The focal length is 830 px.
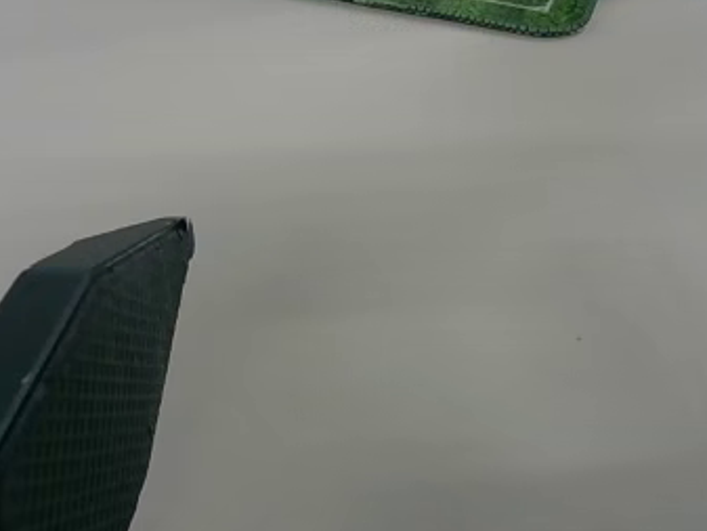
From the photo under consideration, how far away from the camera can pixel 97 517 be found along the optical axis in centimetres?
7.5

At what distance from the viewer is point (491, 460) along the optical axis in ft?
0.38

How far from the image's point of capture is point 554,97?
20.0 cm

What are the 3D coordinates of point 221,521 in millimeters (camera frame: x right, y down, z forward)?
(-16, 31, 104)

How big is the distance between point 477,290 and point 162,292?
6.5cm

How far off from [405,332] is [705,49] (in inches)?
5.76

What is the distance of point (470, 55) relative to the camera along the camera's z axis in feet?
0.71

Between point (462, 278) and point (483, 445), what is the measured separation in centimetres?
3.6

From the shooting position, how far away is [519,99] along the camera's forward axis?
0.20 meters

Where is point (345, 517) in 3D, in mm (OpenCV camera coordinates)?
(-1, 32, 109)

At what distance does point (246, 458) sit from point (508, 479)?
35 mm

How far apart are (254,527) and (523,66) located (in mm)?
149

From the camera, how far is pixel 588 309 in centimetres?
13.9

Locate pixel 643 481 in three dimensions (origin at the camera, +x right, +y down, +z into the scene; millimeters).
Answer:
(40, 30, 113)

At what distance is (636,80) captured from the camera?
209mm

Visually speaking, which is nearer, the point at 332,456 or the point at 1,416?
the point at 1,416

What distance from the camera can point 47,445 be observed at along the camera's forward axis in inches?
2.61

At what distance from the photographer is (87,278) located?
7.6 cm

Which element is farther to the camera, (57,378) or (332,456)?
(332,456)

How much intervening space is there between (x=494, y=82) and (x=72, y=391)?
0.16 meters
